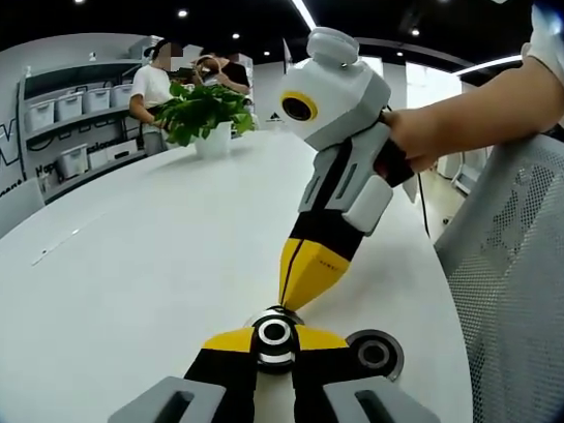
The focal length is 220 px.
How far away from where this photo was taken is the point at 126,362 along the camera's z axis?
0.099m

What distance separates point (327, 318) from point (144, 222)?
0.305m

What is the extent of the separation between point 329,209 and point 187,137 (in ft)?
2.351

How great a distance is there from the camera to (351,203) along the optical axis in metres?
0.117

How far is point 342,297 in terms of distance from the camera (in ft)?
0.544

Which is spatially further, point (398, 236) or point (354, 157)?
point (398, 236)

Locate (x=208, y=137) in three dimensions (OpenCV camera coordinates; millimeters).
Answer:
(-257, -266, 712)

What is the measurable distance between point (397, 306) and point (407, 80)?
20.342ft

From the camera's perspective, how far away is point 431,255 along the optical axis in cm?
20.6

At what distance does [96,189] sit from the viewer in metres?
0.553

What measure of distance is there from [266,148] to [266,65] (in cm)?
549.8

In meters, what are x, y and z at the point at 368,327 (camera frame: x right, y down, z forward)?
(0.064, 0.084, 0.136)

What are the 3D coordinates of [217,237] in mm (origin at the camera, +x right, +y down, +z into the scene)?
(-78, 31, 258)

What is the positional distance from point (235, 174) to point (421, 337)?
1.614 ft

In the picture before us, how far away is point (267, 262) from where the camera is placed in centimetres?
21.2

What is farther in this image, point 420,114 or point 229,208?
point 229,208

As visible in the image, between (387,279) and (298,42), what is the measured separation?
18.728ft

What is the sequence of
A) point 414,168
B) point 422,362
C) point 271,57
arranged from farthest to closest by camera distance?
point 271,57 > point 414,168 > point 422,362

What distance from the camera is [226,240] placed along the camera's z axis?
0.825ft

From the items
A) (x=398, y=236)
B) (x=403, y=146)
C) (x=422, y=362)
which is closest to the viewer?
(x=422, y=362)

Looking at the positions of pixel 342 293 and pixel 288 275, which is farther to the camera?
pixel 342 293

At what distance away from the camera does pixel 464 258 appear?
17.5 cm

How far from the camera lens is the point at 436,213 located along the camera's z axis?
204.6cm
